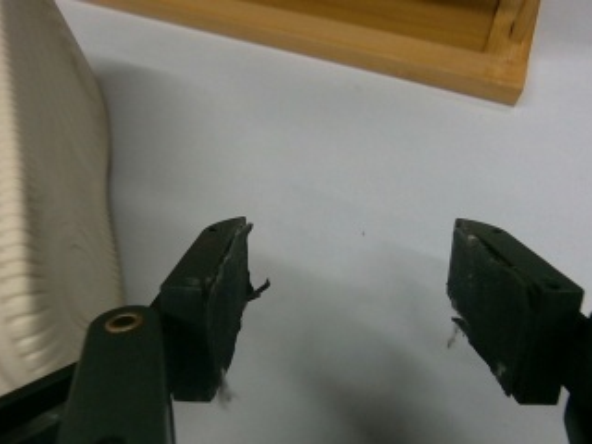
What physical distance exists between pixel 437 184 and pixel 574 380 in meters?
0.098

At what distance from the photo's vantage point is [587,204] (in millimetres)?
145

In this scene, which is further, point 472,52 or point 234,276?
point 472,52

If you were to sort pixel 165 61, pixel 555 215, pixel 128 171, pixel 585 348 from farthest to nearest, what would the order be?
pixel 165 61, pixel 128 171, pixel 555 215, pixel 585 348

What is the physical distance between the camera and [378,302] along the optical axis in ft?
0.423

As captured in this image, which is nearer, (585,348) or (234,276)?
(585,348)

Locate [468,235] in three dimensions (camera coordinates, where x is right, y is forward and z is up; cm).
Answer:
(3.9, 9.0, -0.3)

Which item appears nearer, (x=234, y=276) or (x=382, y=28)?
(x=234, y=276)

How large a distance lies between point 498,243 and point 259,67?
0.502ft

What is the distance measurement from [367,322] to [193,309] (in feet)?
0.234

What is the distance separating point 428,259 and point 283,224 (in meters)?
0.052

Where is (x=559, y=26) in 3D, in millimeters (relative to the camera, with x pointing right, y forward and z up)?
(142, 209, 105)

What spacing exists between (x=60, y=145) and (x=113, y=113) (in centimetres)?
7.3

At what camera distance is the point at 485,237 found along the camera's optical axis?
0.087m

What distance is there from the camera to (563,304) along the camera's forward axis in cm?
6.5

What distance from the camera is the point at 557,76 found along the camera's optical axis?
0.186 metres

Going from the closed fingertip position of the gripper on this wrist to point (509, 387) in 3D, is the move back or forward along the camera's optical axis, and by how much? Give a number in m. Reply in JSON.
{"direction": "back", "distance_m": 0.040}

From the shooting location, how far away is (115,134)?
17.7cm

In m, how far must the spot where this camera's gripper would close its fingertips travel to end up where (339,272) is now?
0.026

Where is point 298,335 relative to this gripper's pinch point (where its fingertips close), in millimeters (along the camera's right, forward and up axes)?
(-13, 12, -29)

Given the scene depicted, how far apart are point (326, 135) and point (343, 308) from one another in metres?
0.077

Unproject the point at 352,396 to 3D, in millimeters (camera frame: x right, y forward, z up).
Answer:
(16, 114, -50)

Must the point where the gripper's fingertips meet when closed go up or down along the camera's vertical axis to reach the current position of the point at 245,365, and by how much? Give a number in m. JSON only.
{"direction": "down", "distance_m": 0.036}

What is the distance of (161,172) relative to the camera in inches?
6.44

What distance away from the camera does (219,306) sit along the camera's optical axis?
2.95 inches

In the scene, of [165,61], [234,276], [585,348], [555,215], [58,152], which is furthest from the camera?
[165,61]

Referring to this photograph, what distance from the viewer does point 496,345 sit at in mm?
77
